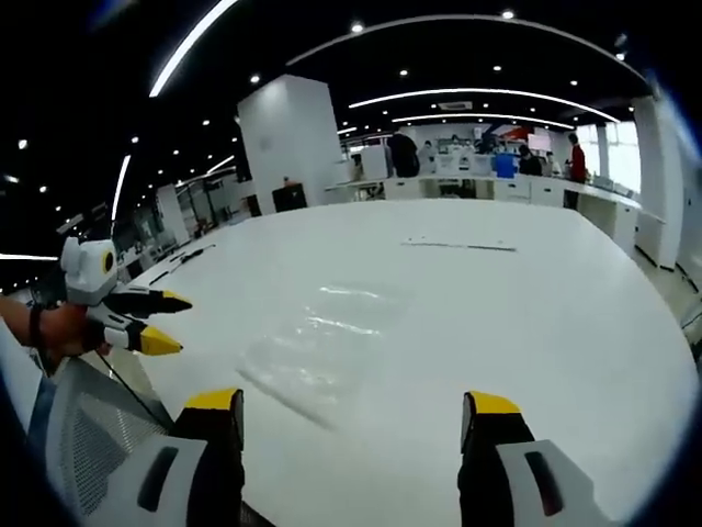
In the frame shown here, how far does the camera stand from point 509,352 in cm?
21.7

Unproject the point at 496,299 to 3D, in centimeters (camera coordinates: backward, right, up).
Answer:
(-30.8, 22.4, -3.3)

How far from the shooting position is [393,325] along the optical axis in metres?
0.309

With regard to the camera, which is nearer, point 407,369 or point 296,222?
point 407,369

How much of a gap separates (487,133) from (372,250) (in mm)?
6753

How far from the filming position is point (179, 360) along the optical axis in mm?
295

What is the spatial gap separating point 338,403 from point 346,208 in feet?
3.332

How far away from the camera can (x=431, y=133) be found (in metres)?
5.247

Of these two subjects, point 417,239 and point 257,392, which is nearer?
point 257,392

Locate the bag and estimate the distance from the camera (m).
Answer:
[324,346], 0.295 m

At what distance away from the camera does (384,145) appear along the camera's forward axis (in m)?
2.130

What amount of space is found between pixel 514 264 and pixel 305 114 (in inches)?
109.47

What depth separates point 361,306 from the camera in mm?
362

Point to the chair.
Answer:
[82, 439]

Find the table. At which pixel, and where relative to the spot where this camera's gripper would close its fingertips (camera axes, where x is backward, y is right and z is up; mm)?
(548, 296), offset (-149, 312, 24)

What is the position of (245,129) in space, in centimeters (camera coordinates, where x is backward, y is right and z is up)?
(-219.3, -131.6, 183.0)

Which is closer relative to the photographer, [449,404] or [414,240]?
[449,404]

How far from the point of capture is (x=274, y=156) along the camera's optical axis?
7.592 ft

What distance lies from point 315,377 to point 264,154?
9.123 ft

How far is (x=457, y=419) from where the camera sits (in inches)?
6.64
